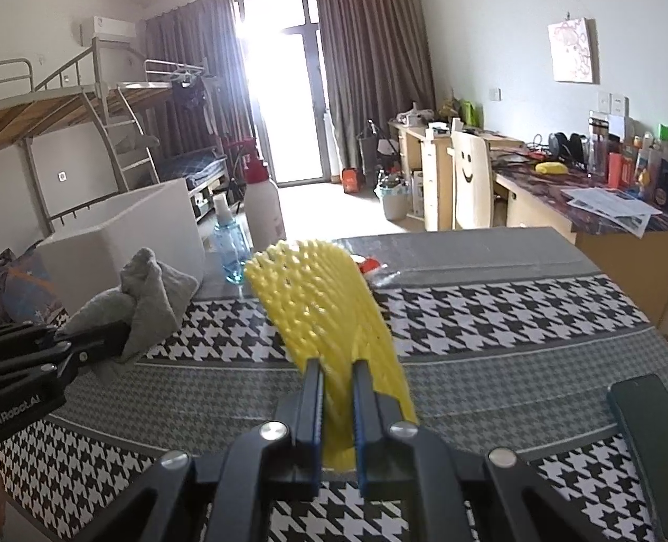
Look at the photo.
Q: How much distance separates the camera from the cluttered desk at [600, 201]?
A: I'd estimate 0.6 meters.
Q: Pixel [499, 268] and pixel [467, 446]: which is further from the camera?
A: The more distant is pixel [499, 268].
Q: How far do you reckon the cluttered desk at [600, 201] is from pixel [346, 113]?
A: Estimated: 3.3 meters.
